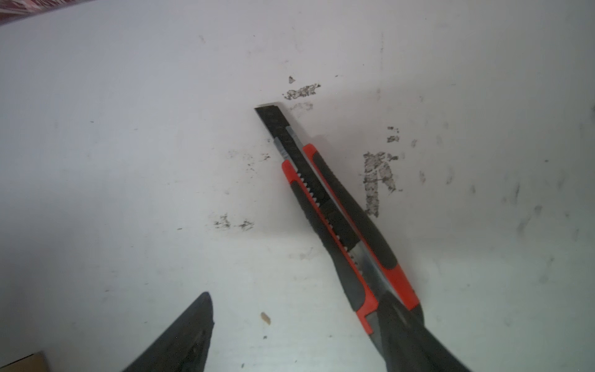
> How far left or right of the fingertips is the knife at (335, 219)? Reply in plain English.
It's 28 millimetres to the right.
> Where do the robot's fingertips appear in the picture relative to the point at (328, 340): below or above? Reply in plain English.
The robot's fingertips appear above the point at (328, 340) in the picture.
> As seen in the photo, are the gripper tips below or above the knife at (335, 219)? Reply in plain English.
The gripper tips appear below the knife at (335, 219) in the photo.
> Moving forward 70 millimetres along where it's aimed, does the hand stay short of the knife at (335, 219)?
no
